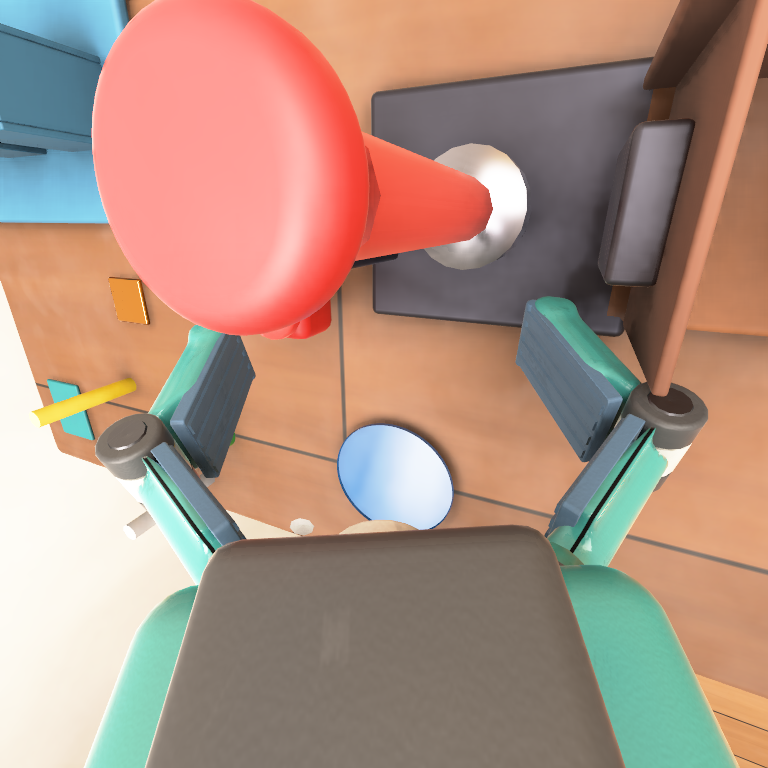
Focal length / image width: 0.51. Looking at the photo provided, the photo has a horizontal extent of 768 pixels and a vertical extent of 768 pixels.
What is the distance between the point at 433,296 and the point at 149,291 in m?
0.181

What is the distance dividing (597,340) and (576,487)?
4.8 centimetres

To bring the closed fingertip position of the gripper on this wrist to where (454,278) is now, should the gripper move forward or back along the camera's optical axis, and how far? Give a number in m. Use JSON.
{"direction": "forward", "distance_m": 0.027}

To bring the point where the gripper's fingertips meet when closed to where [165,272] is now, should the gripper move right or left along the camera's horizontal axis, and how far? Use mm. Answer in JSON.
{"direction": "left", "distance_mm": 20}

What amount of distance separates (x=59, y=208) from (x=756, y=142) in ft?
1.068

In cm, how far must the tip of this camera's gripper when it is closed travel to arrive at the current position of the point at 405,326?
5.3

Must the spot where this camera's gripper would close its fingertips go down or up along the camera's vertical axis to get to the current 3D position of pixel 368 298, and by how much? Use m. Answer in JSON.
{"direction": "up", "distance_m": 0.024}

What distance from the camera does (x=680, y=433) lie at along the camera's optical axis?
85 millimetres

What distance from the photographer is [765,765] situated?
106.8cm

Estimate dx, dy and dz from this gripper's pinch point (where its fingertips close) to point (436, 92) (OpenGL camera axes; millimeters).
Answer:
(17, 86, -7)

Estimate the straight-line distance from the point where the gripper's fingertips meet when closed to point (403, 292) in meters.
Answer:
0.044

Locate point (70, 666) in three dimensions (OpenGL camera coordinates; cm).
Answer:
(-43.4, -39.1, -56.6)

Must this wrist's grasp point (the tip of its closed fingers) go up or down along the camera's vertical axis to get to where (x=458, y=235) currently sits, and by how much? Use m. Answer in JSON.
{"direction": "up", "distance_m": 0.017}

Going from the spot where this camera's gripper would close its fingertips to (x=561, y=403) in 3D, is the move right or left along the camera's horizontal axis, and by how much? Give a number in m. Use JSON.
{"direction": "right", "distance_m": 0.048}

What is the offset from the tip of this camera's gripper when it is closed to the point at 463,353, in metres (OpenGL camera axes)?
(0.034, -0.002, -0.044)

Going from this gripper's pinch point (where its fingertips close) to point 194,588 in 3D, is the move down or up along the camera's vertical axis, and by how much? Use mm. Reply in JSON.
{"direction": "down", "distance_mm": 45}

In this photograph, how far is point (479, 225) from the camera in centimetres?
10.0

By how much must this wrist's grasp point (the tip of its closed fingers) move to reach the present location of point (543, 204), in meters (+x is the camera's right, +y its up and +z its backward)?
(0.054, 0.046, -0.006)

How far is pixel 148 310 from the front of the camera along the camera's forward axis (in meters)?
0.253

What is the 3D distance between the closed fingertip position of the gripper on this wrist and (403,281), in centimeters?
4.5
